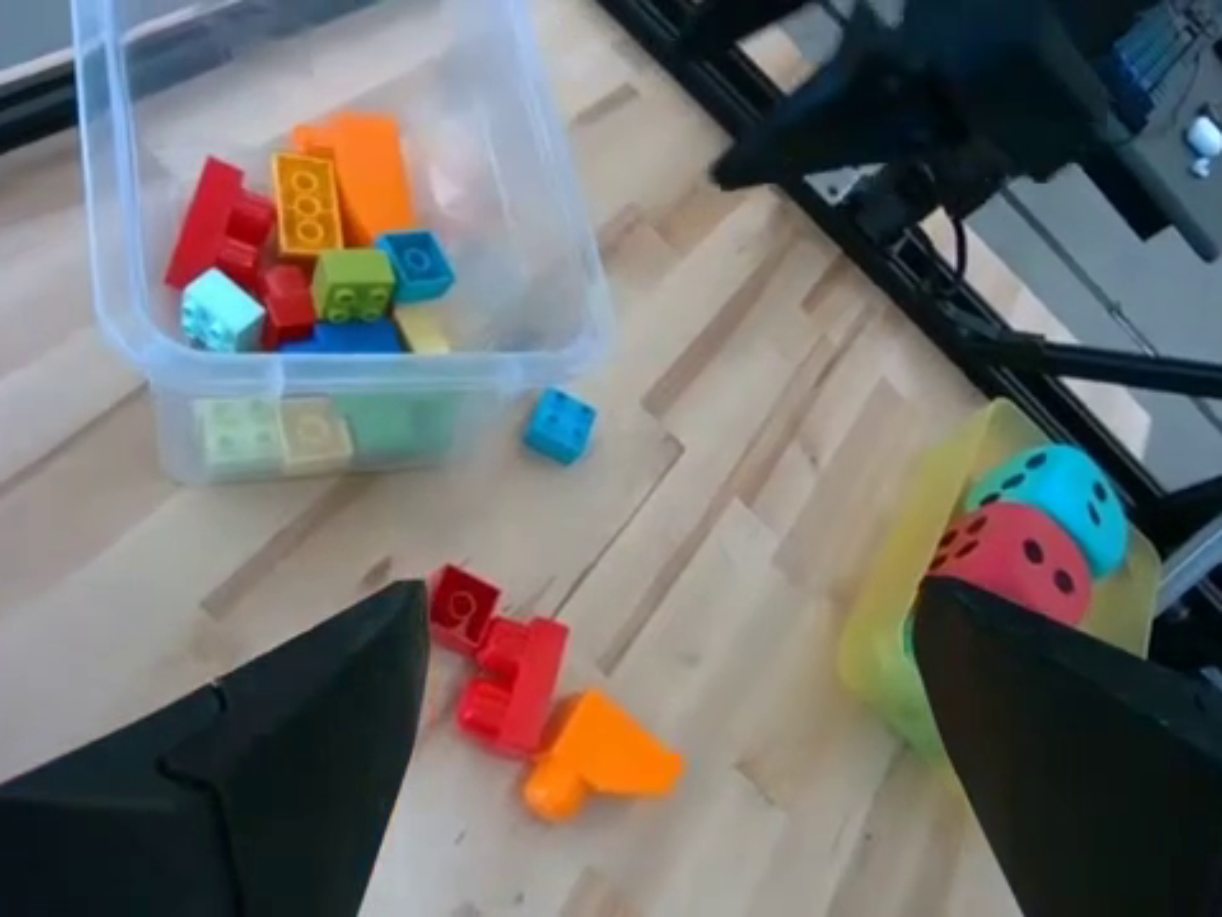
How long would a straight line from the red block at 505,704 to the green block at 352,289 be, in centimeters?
~21.0 centimeters
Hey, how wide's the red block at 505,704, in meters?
~0.036 meters
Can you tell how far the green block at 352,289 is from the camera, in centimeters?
~39.4 centimeters
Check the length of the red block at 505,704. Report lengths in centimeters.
~5.9 centimeters
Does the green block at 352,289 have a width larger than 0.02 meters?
yes
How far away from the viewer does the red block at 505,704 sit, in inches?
~15.2 inches
